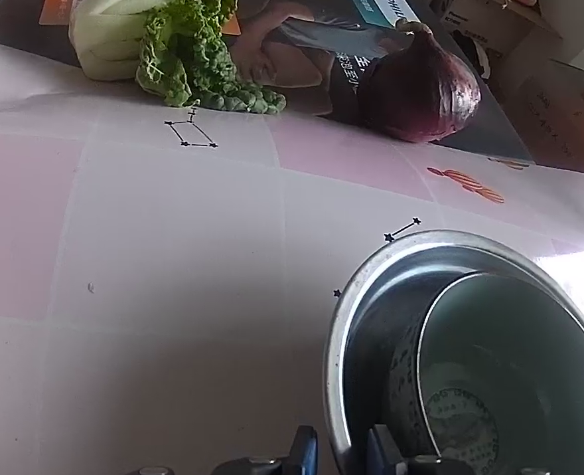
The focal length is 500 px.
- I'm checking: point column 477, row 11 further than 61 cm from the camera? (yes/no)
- yes
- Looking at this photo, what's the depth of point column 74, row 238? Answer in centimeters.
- Looks like 20.6 cm.
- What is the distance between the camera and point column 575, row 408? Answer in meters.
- Point column 575, row 408 sits about 0.182 m away.
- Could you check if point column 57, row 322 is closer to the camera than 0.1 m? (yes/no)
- no
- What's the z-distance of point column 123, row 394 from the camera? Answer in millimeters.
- I'd estimate 174 mm.
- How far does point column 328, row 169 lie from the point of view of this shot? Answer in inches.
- Its depth is about 11.2 in.
